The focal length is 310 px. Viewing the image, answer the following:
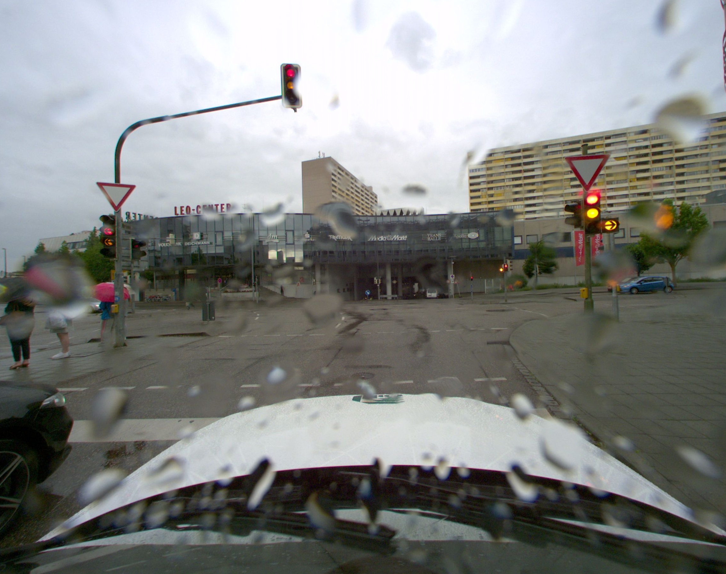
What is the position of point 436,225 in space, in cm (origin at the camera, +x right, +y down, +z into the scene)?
(1135, -942, 4693)

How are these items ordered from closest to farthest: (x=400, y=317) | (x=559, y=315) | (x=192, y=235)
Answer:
(x=559, y=315) → (x=400, y=317) → (x=192, y=235)

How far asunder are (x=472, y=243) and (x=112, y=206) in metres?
44.8

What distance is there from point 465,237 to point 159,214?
43547 mm

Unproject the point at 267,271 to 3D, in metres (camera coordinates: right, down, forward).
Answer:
(-14.84, -2.42, 48.37)

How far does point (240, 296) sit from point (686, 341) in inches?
1727

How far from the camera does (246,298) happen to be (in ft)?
142

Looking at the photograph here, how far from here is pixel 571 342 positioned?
22.1ft

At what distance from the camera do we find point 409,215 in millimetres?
46863

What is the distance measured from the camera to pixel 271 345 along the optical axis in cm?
808

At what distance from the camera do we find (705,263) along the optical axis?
4218 centimetres

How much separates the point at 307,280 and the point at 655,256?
45112 millimetres

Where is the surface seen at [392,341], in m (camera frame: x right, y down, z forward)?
(0.77, 1.37, 7.94)

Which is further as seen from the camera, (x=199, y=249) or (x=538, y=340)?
(x=199, y=249)

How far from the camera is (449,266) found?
49.7 meters

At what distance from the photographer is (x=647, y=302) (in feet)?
53.3

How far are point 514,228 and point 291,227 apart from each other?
3236cm

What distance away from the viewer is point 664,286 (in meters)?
24.6

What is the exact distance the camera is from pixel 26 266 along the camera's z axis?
71274 millimetres

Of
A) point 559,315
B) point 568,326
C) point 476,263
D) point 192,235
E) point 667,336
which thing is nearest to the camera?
point 667,336

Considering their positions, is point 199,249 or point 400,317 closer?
point 400,317

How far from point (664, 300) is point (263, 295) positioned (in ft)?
140

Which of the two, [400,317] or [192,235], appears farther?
[192,235]
